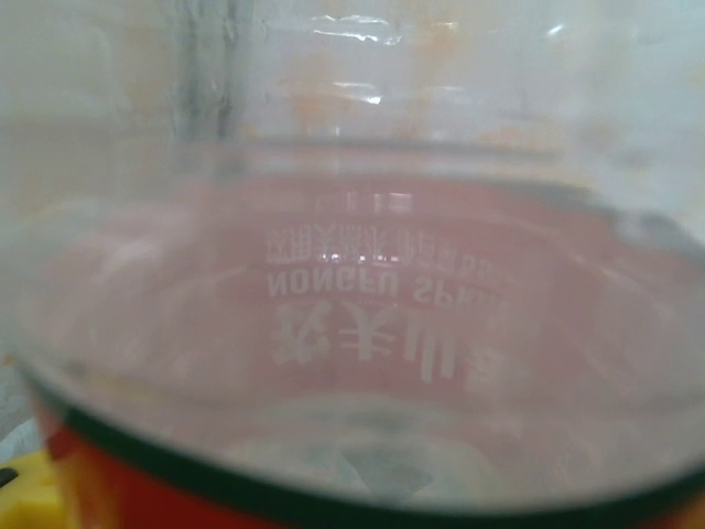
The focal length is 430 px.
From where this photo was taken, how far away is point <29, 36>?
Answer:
21.3cm or so.
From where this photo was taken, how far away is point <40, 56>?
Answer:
22.0cm or so.
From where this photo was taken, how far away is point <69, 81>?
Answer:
23.5cm or so.
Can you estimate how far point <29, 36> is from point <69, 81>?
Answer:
It comes to 2.6cm.
